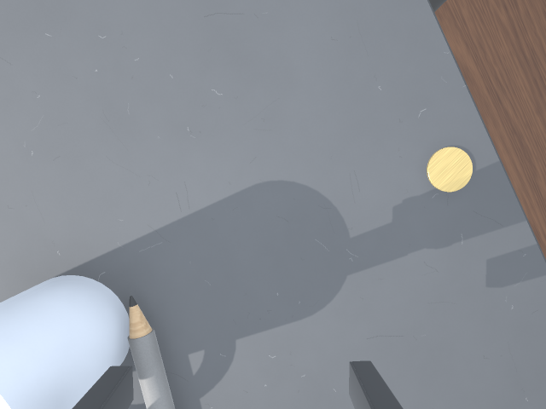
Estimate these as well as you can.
The gripper-frame move from the fingertips to the mug is 7.7 cm left, 1.6 cm up and 0.4 cm forward.
To line the gripper up with the coin, it should move 11.3 cm right and 8.9 cm up.
Measured sideways from the fingers, the position of the marker is 5.4 cm left.
The forward offset of the marker from the gripper's fingertips along the tool axis is 4.8 cm.
The move that takes the tool tip to the spot at pixel (49, 173), in its own frame, is 11.0 cm left, 8.7 cm up and 6.2 cm forward.
The spot at pixel (321, 176) sits 11.1 cm from the gripper's fingertips.
To land the fingertips on the spot at pixel (333, 250), translate the gripper 4.9 cm right, 4.3 cm up and 5.9 cm forward.
